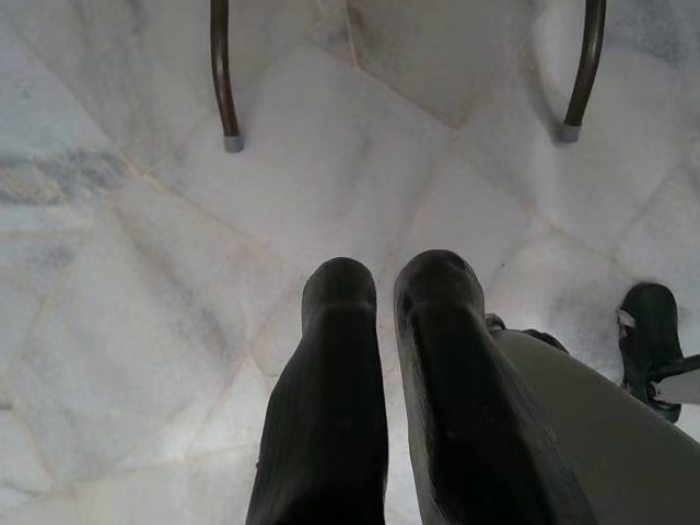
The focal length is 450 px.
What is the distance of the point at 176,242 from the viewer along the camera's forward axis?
2.042 ft

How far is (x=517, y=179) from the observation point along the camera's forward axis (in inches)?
22.79

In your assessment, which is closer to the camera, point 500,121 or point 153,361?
point 500,121

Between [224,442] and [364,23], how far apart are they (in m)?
0.611

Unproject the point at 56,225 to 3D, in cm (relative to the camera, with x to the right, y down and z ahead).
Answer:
(-43.1, -5.3, 63.7)

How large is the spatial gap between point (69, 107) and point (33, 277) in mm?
252

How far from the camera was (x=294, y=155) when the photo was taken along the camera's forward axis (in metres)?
0.602

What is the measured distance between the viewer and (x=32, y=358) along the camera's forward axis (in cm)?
64.8

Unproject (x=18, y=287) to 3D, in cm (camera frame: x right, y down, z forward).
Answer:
(-49.3, 3.6, 64.5)

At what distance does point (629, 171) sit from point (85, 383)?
0.808m

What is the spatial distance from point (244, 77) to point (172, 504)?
2.032 feet

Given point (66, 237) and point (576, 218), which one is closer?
point (576, 218)

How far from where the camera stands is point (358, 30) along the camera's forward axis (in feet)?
1.929

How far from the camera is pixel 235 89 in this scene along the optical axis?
1.985 ft

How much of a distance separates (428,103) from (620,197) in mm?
279

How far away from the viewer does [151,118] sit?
618mm

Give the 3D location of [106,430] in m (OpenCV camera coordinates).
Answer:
(-0.361, 0.246, 0.643)

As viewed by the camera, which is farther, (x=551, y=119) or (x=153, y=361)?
(x=153, y=361)

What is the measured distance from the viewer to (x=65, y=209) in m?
0.635

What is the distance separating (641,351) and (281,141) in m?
0.536

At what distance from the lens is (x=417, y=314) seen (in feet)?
0.244
